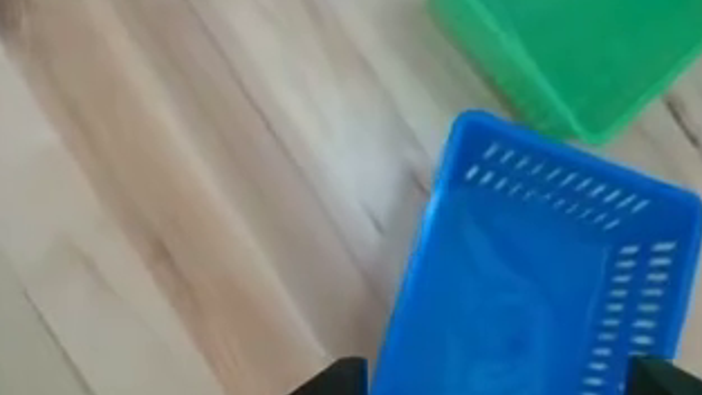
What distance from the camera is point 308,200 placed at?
1.091 ft

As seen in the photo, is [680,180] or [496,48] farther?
[680,180]

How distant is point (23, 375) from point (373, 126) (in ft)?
0.60

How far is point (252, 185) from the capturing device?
0.33 metres

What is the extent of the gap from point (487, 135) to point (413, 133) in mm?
66

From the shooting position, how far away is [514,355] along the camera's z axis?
327mm

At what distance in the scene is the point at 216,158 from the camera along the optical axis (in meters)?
0.33

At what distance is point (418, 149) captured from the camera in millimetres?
345

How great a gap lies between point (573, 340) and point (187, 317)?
176 millimetres

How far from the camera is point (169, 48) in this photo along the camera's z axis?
334mm

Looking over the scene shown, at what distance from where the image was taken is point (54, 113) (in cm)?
32.1

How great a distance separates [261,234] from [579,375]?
0.527ft

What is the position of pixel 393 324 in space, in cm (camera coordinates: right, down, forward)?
(1.7, 5.0, 28.3)

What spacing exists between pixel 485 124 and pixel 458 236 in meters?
0.07

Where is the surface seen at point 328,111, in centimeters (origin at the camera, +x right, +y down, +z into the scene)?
(-0.9, -3.9, 34.1)

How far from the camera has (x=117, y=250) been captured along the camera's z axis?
0.32 meters

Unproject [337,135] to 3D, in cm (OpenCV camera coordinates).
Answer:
(-0.5, -2.8, 34.0)

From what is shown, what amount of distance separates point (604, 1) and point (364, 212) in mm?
167

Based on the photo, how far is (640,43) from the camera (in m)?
0.36

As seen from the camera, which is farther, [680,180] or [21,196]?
[680,180]
